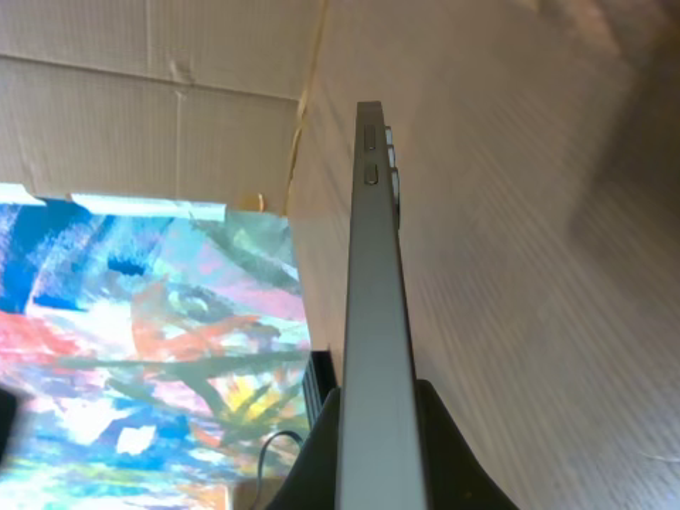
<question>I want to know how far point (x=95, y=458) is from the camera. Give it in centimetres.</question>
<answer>The depth is 128.8 centimetres.</answer>
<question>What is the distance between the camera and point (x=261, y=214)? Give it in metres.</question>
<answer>It's about 0.847 metres away.</answer>
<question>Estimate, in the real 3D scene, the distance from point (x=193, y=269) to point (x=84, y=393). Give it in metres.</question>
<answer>Estimated: 0.464 metres.</answer>
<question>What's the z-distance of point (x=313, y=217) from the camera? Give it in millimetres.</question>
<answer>614 millimetres.</answer>
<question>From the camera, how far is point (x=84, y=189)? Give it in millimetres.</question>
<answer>Point (x=84, y=189) sits about 743 millimetres away.</answer>
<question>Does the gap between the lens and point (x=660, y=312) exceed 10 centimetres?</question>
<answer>yes</answer>
